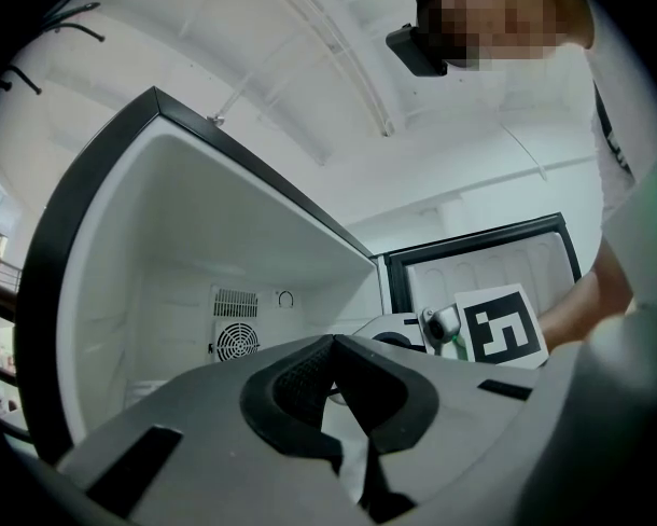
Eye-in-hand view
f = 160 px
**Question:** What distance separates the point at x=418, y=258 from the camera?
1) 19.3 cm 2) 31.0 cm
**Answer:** 2) 31.0 cm

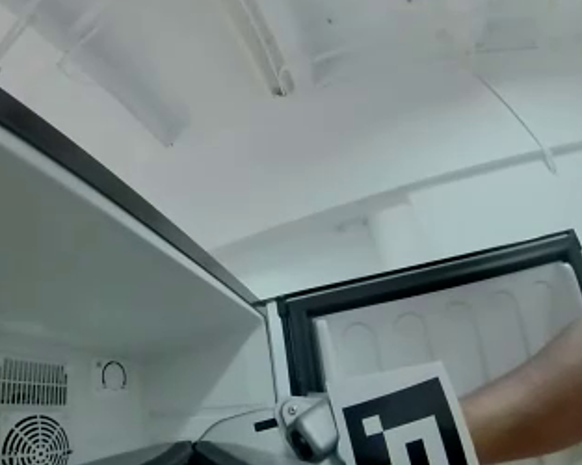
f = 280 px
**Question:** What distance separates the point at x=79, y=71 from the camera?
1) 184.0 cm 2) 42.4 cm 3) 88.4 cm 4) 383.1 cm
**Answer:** 1) 184.0 cm

